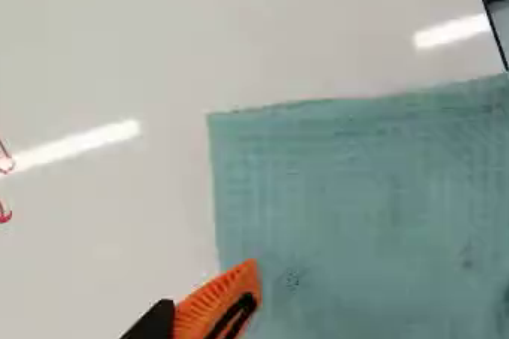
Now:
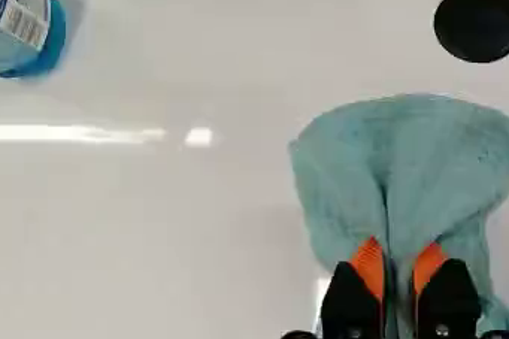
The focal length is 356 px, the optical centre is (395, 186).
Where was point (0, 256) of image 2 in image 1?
out of view
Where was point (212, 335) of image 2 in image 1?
out of view
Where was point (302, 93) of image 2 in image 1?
out of view
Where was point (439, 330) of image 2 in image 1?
on the gripper
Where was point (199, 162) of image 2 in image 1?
out of view
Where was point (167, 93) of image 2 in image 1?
out of view
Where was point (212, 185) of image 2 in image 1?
out of view
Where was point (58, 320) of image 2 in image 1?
out of view
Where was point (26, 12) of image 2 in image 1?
out of view
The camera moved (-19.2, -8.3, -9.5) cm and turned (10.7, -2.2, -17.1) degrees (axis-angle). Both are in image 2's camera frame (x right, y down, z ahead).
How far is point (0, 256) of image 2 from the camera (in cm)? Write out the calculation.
In image 1: out of view, so can't triangulate
Depth by eye ≈ 31.4 cm
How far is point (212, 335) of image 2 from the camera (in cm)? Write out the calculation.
In image 1: out of view, so can't triangulate
Depth by eye ≈ 29.6 cm
